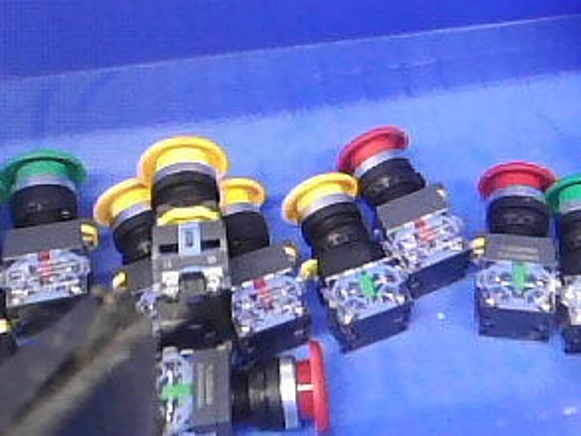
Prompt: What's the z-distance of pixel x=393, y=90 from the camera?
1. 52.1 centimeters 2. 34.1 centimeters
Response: 1

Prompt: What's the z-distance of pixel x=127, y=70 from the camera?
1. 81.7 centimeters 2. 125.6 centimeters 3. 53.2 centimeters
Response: 3

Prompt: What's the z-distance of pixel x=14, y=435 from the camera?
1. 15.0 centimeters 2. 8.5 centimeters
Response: 2

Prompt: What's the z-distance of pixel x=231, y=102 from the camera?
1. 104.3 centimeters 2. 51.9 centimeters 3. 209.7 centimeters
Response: 2

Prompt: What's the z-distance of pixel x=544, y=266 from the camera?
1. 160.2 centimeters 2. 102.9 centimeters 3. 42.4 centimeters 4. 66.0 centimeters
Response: 3

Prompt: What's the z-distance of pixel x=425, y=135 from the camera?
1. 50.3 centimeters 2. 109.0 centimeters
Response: 1

